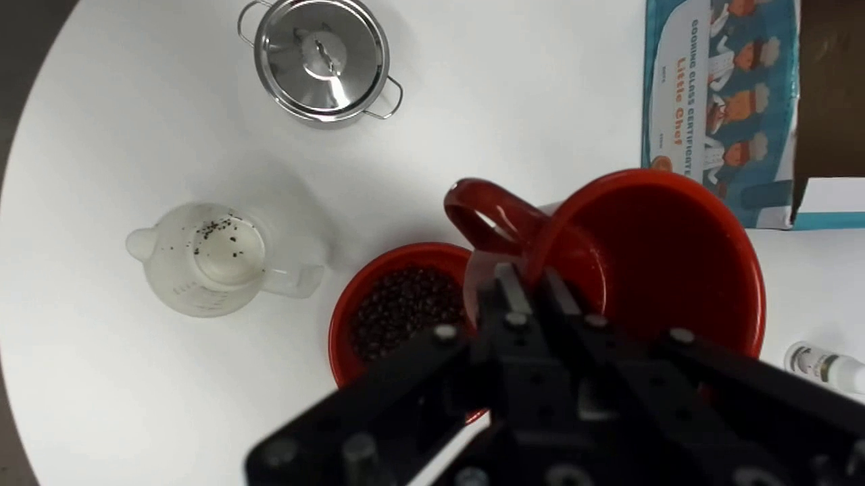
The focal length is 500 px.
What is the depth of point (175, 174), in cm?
41.6
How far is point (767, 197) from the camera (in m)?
0.353
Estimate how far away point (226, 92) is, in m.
0.418
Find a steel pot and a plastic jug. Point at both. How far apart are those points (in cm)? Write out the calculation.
Steel pot: pixel (319, 42), depth: about 36.6 cm
Plastic jug: pixel (217, 255), depth: about 42.5 cm
Offset in the image plane: about 18.8 cm
Depth offset = 42.5 - 36.6 = 5.9 cm
Straight-line distance = sqrt(offset in the image plane^2 + depth offset^2) = sqrt(18.8^2 + 5.9^2) = 19.7 cm
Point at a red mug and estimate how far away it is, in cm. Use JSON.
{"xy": [671, 287], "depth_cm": 20.6}
